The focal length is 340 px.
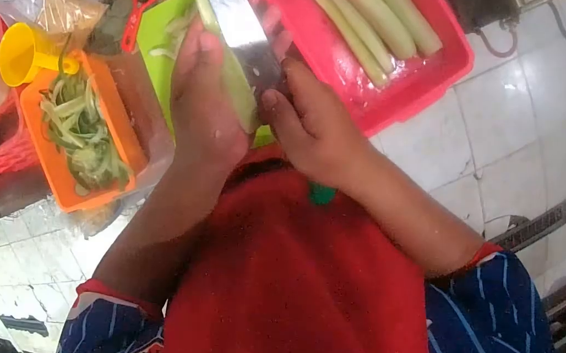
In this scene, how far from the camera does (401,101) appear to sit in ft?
1.670

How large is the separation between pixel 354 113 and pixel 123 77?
46.3cm

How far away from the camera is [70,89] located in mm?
540

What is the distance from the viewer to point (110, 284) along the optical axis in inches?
12.93

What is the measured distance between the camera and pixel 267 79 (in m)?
0.281

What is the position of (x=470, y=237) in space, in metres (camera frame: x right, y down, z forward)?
(0.217, 0.075, 0.341)

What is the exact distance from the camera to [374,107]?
0.539 m

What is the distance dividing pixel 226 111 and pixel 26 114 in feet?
1.969

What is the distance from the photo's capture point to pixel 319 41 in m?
0.532

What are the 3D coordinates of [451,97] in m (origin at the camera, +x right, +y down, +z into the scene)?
(0.740, -0.302, 1.297)

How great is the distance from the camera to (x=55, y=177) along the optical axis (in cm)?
63.2

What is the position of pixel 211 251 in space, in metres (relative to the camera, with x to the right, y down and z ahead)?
(-0.066, 0.073, 0.314)

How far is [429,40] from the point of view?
19.14 inches

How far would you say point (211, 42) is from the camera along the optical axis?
0.250 metres
